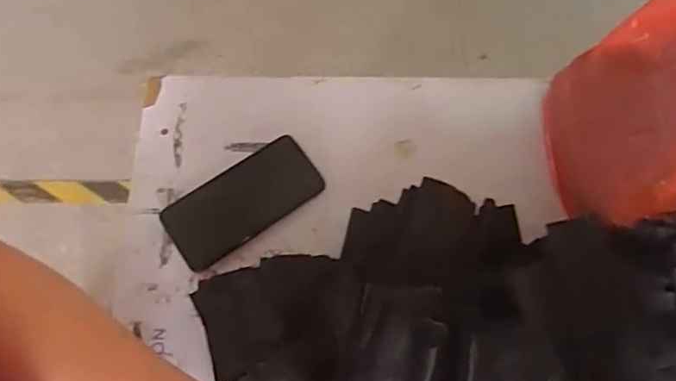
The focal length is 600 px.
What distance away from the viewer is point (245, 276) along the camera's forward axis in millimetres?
574

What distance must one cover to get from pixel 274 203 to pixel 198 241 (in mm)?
88

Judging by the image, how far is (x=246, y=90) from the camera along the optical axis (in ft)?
2.284

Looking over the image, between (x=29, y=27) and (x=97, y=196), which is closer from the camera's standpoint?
(x=97, y=196)

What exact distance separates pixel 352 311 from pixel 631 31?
1.158ft

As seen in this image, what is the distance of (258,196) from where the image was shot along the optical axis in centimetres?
65.1

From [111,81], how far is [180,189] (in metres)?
1.050

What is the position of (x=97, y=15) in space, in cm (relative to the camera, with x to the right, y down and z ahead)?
(-80.6, -58.8, 197.7)

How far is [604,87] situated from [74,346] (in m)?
0.503

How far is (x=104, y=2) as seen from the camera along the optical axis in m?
2.005

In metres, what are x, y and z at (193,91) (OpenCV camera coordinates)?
(-0.170, -0.116, 0.698)

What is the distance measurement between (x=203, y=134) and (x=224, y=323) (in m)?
0.224

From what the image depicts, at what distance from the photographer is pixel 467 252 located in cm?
56.2

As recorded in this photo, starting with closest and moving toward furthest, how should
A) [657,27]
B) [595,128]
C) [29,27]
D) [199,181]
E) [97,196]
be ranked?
[657,27] → [595,128] → [199,181] → [97,196] → [29,27]

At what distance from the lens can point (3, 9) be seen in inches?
75.89

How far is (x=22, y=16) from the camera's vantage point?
1937 mm

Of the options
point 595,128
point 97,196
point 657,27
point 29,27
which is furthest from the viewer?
point 29,27

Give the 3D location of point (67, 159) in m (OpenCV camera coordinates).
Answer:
(-0.674, -0.081, 1.503)

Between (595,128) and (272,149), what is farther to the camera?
(272,149)

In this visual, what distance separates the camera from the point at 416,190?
0.579 meters

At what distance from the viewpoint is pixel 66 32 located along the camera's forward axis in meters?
1.939

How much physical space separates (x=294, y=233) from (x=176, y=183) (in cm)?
14.2
